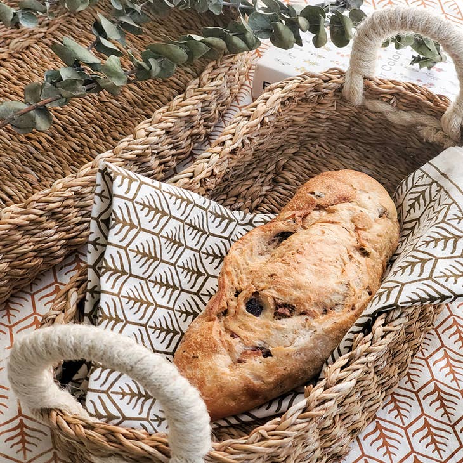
Tell me how wide the crusty bread loaf at pixel column 290, row 293 is. (Unit: cm) Round it. Don't use digits.
=> twelve centimetres
I need to know which of the patterned tea towel and the cotton wrapped handle at pixel column 118, row 359 is farther from the camera.
=> the patterned tea towel
At what distance from the camera does the crusty bread loaf at pixel column 290, row 293 appear? (Unit: cm) Round it. Don't use digits.
=> eighty-five centimetres
Please estimate the real-world length of the cotton wrapped handle at pixel column 118, row 359, taking its longest visible dimension. (Unit: cm) Round it. Don't use digits.
=> fifteen centimetres
